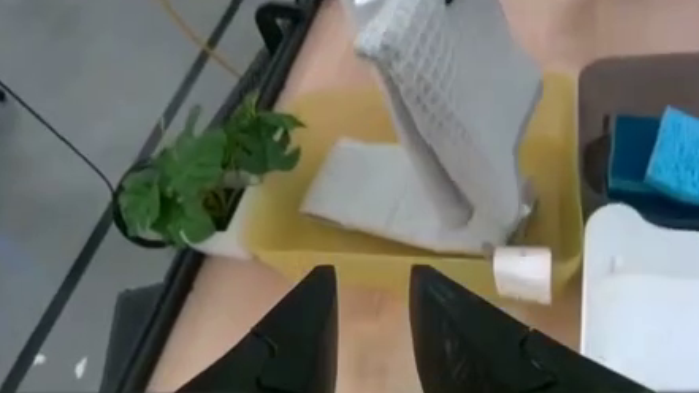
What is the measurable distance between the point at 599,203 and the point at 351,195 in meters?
0.19

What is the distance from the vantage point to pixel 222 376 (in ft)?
0.20

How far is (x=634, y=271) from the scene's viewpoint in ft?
1.25

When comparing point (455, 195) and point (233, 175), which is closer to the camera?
point (455, 195)

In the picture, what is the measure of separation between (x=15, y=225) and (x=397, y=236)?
2.08 meters

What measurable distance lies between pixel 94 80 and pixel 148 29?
38.8 cm

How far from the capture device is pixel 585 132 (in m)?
0.43

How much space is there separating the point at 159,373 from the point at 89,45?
2.70 metres

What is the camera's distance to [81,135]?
85.83 inches

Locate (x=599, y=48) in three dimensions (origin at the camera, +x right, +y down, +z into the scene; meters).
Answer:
(0.253, -0.150, 0.530)

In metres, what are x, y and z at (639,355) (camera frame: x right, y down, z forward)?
(0.193, 0.106, 0.351)

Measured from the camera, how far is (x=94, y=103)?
2295 mm

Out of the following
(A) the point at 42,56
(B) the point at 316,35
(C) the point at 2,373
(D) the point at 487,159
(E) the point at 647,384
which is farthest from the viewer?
(A) the point at 42,56

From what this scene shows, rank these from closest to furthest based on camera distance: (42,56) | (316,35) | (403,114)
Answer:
(403,114) → (316,35) → (42,56)

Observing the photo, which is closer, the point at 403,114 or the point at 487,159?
the point at 403,114

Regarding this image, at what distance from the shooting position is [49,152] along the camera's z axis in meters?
2.19

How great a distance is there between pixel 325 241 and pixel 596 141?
0.787 feet

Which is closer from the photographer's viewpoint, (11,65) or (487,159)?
(487,159)

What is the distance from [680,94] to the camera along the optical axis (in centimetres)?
39.4

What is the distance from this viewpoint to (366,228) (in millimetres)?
422

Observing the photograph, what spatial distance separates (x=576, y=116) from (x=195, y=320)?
369 millimetres

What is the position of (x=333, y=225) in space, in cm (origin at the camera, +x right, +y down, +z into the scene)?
(-1.5, 2.6, 45.5)

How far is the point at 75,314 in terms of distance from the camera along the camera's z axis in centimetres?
161.3
